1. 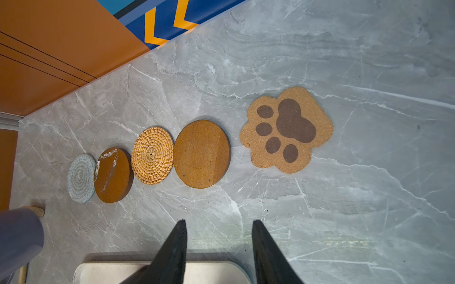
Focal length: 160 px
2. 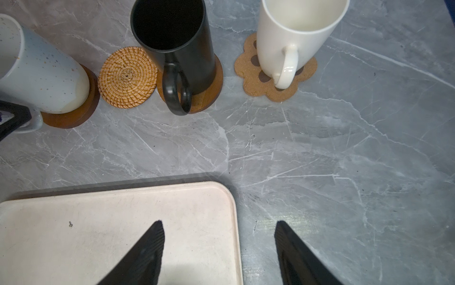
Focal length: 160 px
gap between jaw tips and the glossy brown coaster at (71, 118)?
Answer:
0.313 m
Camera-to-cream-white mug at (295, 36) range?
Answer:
0.153 m
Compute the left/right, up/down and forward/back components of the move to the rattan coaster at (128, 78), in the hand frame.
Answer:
Left by 0.165 m, up by 0.053 m, forward by 0.225 m
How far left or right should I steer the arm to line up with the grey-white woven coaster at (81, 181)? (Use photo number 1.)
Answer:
Left by 0.339 m
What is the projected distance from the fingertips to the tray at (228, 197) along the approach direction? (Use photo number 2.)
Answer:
0.106 m
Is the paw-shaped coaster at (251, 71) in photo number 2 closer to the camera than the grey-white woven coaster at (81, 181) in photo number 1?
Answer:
Yes
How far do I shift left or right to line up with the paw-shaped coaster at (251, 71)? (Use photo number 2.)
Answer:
Right by 0.043 m
